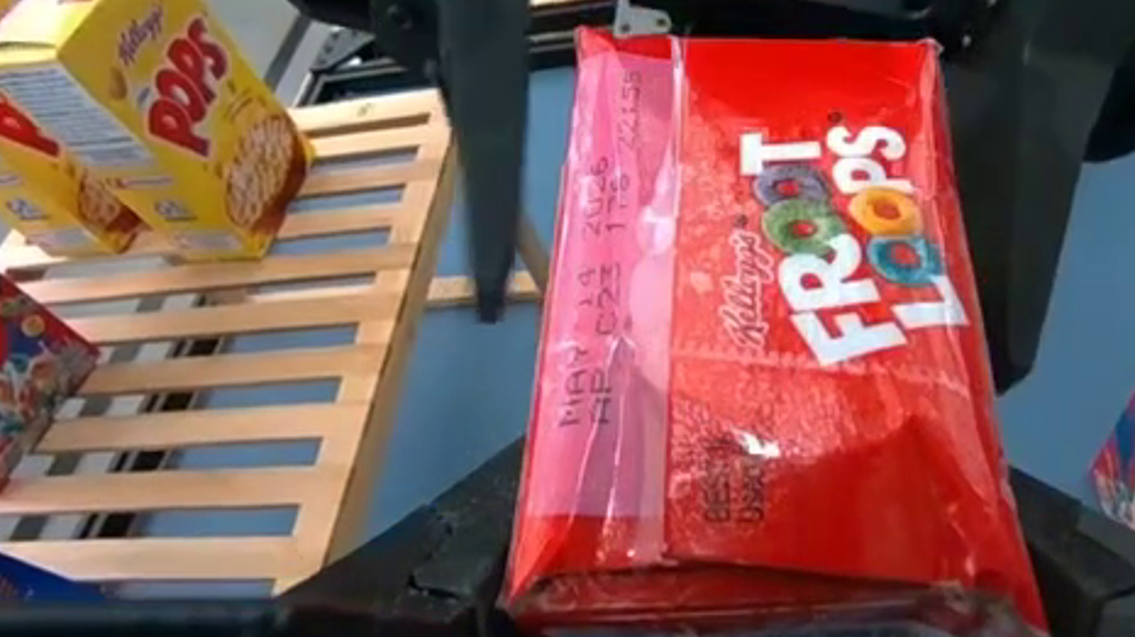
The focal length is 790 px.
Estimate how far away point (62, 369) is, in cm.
33.6
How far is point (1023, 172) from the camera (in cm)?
12.0
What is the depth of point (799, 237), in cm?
8.0
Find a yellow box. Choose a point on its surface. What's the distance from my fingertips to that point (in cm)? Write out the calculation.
Where the fingertips would meet: pixel (731, 438), depth ≈ 11.0 cm
Yellow box: pixel (111, 57), depth ≈ 29.4 cm
Forward = object depth - fingertip depth = 29.4 - 11.0 = 18.4 cm
Right of the fingertips ≈ -21.6 cm
Down from the fingertips ≈ -11.0 cm
Distance = √(forward² + right² + down²) = √(18.4² + (-21.6)² + (-11.0)²) = 30.4 cm
